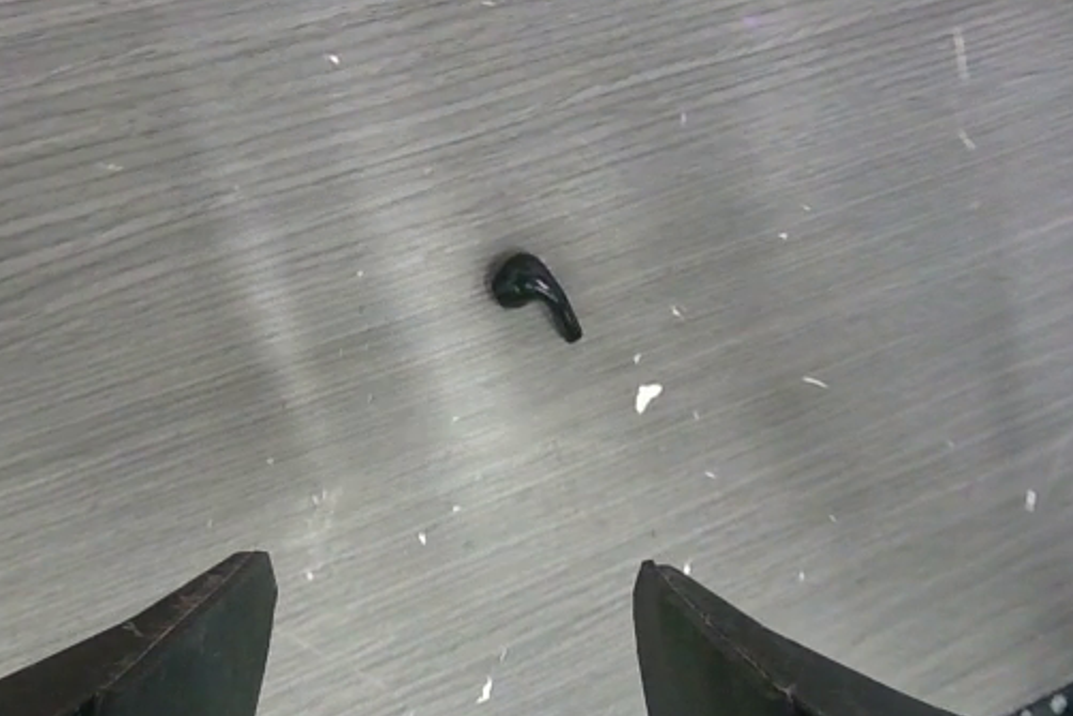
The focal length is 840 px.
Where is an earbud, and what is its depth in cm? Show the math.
Pixel: (520, 278)
Endpoints: (497, 269), (572, 310)
Apparent size = √((572 − 497)² + (310 − 269)²) = 85 px
Physical size ≈ 2.4 cm
Distance = focal length × physical size ÷ apparent size = 840 × 2.4 ÷ 85 = 23.7 cm
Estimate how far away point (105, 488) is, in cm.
21.7
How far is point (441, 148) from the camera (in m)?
0.223
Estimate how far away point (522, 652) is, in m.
0.270
